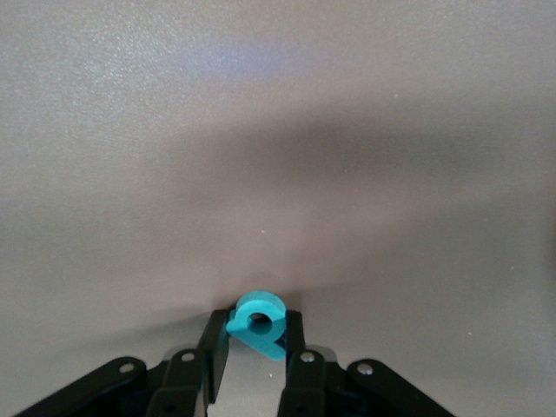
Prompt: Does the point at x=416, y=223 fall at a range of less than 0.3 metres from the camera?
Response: yes

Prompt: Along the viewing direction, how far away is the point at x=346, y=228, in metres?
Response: Estimated at 0.146 metres.

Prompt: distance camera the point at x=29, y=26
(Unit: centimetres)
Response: 12.1 centimetres from the camera.

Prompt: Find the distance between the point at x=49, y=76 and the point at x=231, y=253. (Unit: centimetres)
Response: Roughly 9.8 centimetres.

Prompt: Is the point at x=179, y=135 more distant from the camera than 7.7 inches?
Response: no

